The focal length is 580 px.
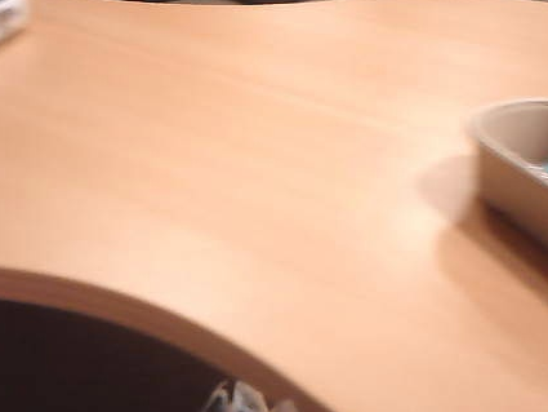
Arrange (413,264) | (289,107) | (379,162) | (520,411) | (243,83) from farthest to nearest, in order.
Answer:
1. (243,83)
2. (289,107)
3. (379,162)
4. (413,264)
5. (520,411)

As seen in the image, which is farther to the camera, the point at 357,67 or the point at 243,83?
the point at 357,67

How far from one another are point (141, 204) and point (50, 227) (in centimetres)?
5.5

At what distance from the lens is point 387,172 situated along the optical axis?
42.1 cm

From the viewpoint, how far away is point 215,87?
20.99 inches

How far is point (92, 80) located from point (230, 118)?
143mm

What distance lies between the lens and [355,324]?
298 millimetres

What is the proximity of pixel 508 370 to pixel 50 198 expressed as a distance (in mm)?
282

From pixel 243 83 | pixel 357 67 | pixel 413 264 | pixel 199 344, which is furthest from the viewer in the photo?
pixel 357 67

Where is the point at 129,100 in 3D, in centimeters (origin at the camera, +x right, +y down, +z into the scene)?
(-12.4, -9.1, 50.1)

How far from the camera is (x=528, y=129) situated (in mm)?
417

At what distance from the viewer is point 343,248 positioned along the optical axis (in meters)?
0.35

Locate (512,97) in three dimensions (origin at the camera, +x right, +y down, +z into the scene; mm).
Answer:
(223, -101, 540)

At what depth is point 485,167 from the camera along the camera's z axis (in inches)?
14.51

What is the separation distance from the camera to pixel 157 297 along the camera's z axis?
307 mm

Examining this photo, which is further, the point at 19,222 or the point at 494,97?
the point at 494,97

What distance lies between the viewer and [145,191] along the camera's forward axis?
1.273 feet

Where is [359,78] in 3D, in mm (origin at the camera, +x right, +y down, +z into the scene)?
(83, -125, 565)

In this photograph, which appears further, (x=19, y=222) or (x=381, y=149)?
(x=381, y=149)

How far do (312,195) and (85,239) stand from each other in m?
0.15

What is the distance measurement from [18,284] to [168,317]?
0.09 m

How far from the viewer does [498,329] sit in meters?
0.30
